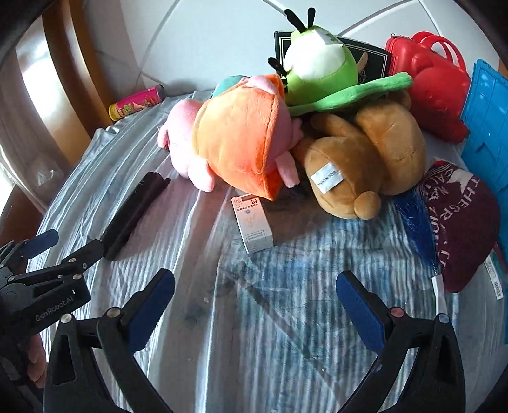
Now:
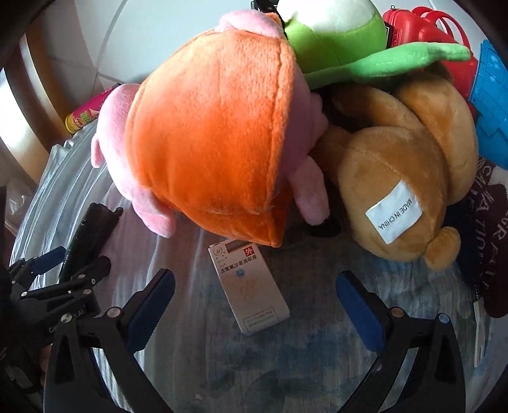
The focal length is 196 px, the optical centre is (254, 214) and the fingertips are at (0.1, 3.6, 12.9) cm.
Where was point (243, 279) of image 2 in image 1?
[248, 215]
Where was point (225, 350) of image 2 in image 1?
[230, 264]
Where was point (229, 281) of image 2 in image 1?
[241, 215]
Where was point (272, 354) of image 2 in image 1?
[260, 270]
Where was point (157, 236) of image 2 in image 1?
[199, 193]
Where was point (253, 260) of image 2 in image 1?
[256, 206]
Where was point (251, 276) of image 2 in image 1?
[253, 214]
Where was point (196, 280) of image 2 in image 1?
[219, 221]
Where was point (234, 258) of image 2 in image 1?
[245, 204]
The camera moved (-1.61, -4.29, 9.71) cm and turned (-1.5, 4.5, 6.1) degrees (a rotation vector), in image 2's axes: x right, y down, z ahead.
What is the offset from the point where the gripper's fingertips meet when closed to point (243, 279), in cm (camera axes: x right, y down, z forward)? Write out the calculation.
Same point in image 1: (248, 215)
Lens distortion: small
Without the rotation = (248, 215) rotated by (1.5, -4.5, -6.1) degrees = (232, 211)
Parallax in y = 211 - 279 = -68 px
Pixels from centre = 211 - 214 = -3 px
Depth = (focal length * move down - pixels from centre * move ahead) / parallax = (196 * (-4.29) - (-3) * 9.71) / (-68) = (-840.84 - (-29.13)) / (-68) = -811.71 / (-68) = 11.9 cm
Right of the camera ~ -0.7 cm
Down from the camera ~ 4.1 cm
Offset = (right, down, depth) - fingertips = (-0.7, 4.1, 11.9) - (0.1, 3.6, 12.9) = (-0.8, 0.5, -1.0) cm
Between the fingers? yes
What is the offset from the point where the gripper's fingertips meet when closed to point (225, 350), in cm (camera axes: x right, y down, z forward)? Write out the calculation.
Same point in image 1: (230, 264)
Lens distortion: too large to triangulate
Depth ~ 11.5 cm
Right of the camera ~ -2.1 cm
Down from the camera ~ 9.7 cm
Offset = (right, down, depth) - fingertips = (-2.1, 9.7, 11.5) - (0.1, 3.6, 12.9) = (-2.2, 6.1, -1.4) cm
Between the fingers? no
